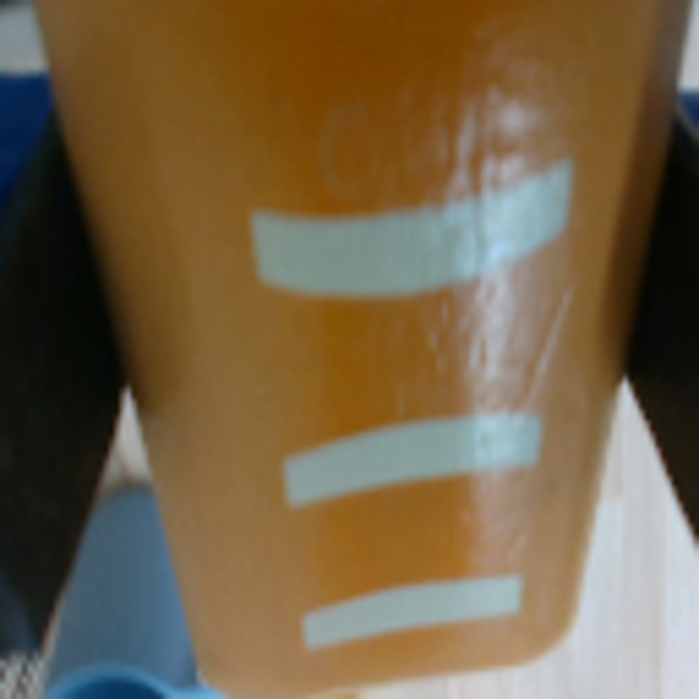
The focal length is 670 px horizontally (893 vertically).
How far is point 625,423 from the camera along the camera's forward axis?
433 millimetres

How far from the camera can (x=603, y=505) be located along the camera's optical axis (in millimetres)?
457

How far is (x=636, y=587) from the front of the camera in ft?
1.591

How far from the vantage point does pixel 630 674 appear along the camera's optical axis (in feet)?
1.695

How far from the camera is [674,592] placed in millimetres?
490

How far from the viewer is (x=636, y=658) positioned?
1.677 feet

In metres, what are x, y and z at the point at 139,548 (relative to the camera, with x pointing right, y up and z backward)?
(-0.112, -0.080, -0.362)

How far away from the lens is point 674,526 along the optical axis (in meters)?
0.467

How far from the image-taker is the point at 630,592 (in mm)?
486

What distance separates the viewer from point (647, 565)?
0.478 meters
